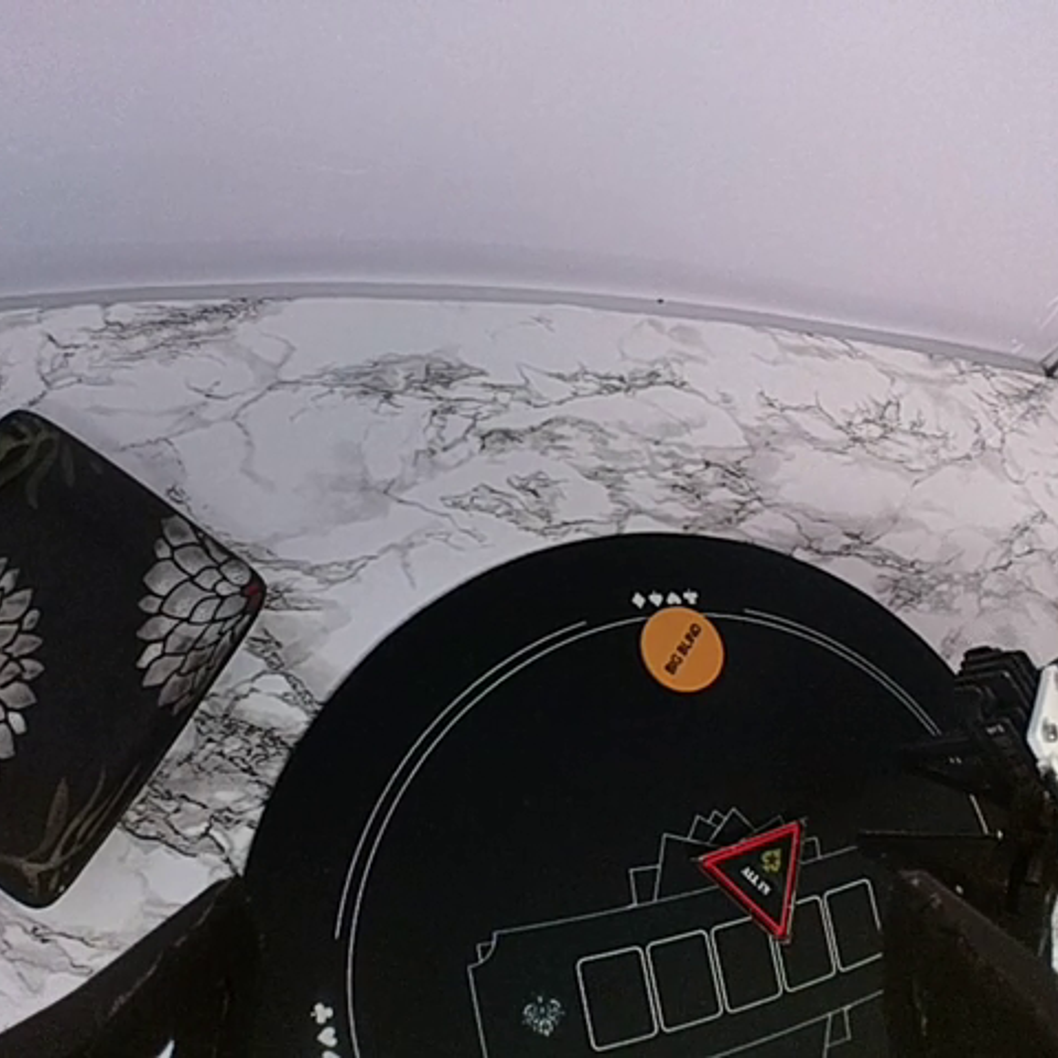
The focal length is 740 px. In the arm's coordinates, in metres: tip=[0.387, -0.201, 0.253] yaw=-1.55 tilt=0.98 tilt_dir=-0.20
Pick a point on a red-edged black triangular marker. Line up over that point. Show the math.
Red-edged black triangular marker: pixel (757, 869)
Going straight down, the gripper lands at: (406, 924)
Offset right in the image ≈ 0.175 m
Offset up in the image ≈ 0.025 m
Image right, in the arm's axes = (cos(yaw), sin(yaw)) = (cos(-1.55), sin(-1.55)) = (0.021, -1.000)
Image up, in the arm's axes = (-sin(yaw), cos(yaw)) = (1.000, 0.021)
Move = offset right × image right + offset up × image up = 0.175 × (0.021, -1.000) + 0.025 × (1.000, 0.021) = (0.029, -0.174) m
Goal = tip + move = (0.387, -0.201) + (0.029, -0.174) = (0.416, -0.375) m
Distance to move = √(0.029² + (-0.174)²) = 0.176 m
Lined up already (within 0.02 m)? 0.176 ≥ 0.02, so no
